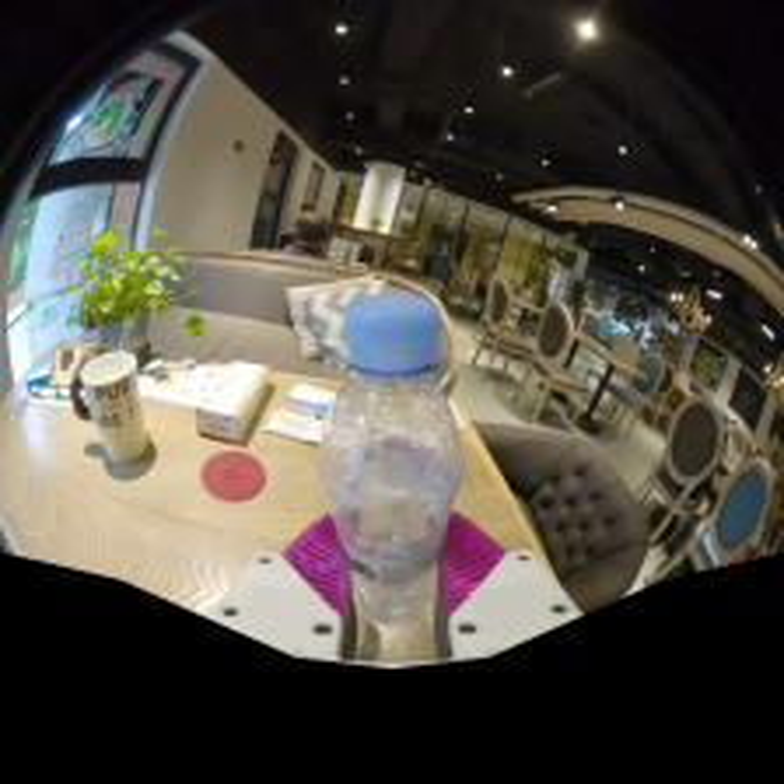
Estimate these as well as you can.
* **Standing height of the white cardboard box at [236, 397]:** 5.3 centimeters
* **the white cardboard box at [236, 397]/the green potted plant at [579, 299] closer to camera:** The white cardboard box
